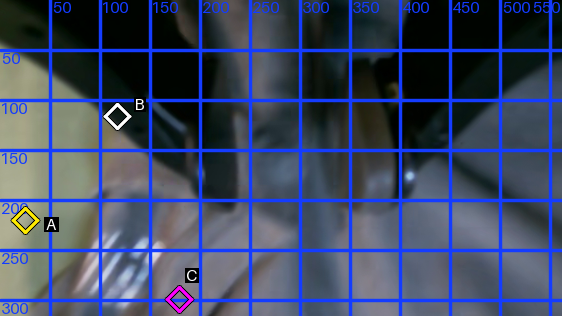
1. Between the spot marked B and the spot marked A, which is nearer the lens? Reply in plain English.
Of the spot marked B and the spot marked A, the one nearer the lens is the spot marked B.
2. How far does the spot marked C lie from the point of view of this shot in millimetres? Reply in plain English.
Relative to the camera, the spot marked C sits at a depth of 176 mm.
